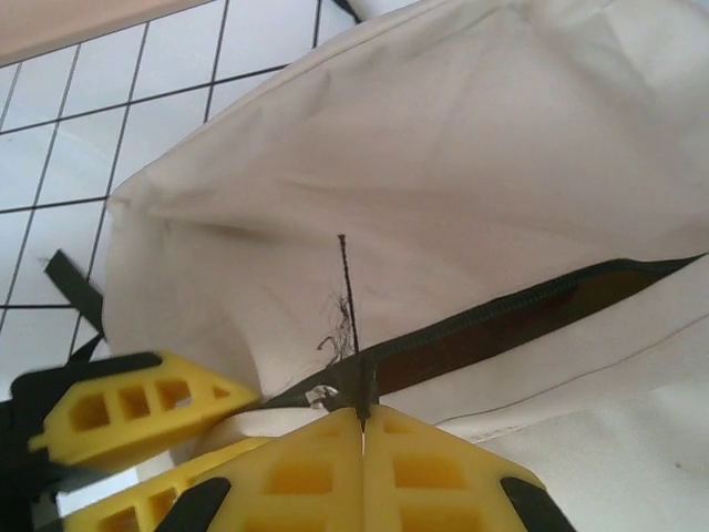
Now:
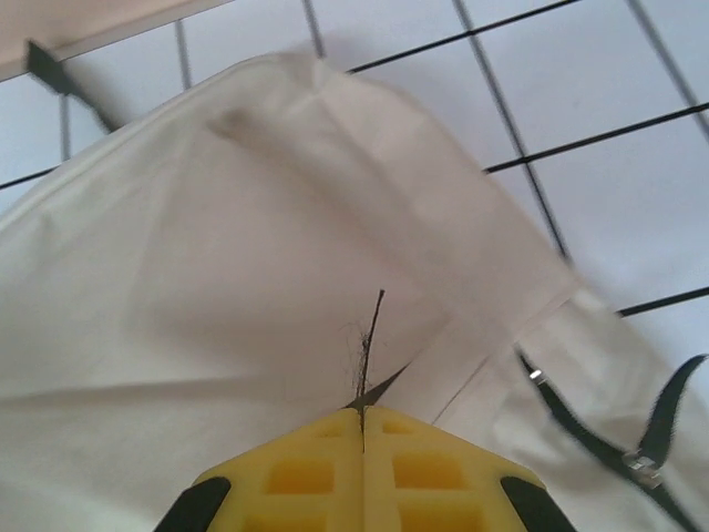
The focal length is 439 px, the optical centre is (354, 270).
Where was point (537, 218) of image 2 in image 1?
out of view
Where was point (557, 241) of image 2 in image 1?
out of view
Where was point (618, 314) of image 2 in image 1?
out of view
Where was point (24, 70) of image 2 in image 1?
out of view
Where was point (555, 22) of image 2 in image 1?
out of view
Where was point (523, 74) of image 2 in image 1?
out of view
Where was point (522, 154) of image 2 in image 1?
out of view
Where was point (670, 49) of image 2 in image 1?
out of view
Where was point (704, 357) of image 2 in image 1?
out of view
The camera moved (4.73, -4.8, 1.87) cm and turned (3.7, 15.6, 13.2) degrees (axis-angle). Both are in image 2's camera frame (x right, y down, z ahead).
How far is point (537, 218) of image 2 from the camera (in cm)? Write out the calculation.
Match in image 1: out of view, so can't triangulate
Depth ≈ 24.8 cm
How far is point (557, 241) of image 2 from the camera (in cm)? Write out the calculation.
Match in image 1: out of view, so can't triangulate
Depth ≈ 24.3 cm
